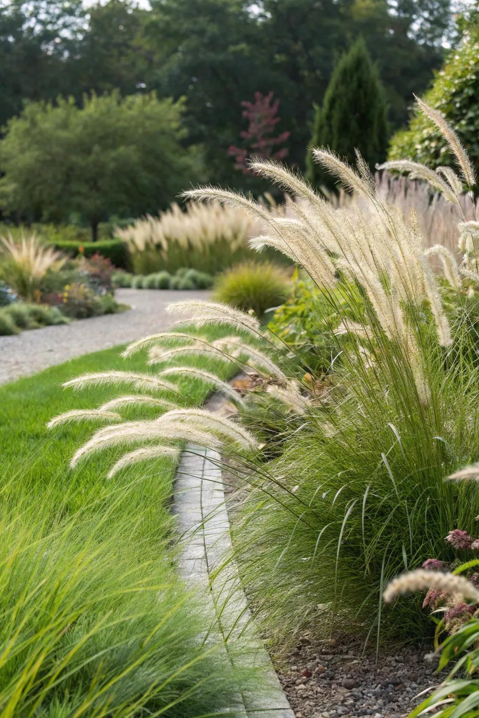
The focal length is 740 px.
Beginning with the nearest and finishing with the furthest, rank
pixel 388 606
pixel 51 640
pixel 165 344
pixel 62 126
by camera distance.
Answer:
pixel 51 640
pixel 388 606
pixel 165 344
pixel 62 126

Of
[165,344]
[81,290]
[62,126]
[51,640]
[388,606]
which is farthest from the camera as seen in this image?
[62,126]

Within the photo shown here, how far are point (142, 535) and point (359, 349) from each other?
0.93 meters

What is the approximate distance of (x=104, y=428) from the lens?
6.54 feet

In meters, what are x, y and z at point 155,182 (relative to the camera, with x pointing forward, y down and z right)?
(25.02, -5.99, -2.83)

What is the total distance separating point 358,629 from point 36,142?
957 inches

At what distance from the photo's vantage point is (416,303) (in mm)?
2066

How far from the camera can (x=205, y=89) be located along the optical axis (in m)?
33.4

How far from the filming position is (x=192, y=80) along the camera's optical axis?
111ft

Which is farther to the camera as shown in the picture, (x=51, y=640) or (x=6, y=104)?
(x=6, y=104)

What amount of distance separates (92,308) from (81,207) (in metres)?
13.9

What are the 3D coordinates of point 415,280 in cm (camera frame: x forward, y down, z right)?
(203, -21, 48)

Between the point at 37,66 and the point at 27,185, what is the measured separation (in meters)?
15.4

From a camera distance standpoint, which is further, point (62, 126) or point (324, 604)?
point (62, 126)

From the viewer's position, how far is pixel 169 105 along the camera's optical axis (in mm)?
26658

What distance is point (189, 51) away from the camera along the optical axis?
32703 mm

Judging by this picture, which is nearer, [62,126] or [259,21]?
[62,126]

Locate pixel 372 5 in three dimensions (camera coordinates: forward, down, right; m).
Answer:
(32.98, -15.75, 5.93)

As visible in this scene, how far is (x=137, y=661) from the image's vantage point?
139 cm

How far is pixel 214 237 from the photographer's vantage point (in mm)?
14442

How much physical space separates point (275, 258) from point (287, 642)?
10.9 metres

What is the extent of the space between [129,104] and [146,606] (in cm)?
2649

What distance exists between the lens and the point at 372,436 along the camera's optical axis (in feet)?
7.05
